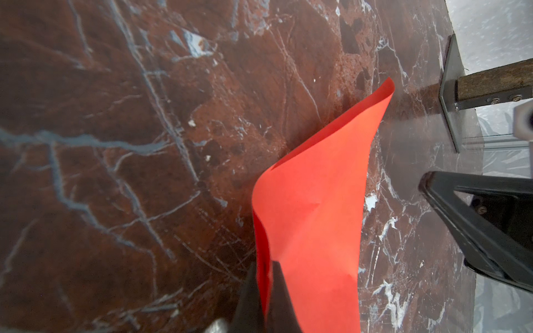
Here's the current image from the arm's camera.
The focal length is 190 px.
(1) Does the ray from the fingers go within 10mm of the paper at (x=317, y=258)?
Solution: no
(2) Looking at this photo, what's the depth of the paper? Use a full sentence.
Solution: The paper appears at a camera distance of 120mm.
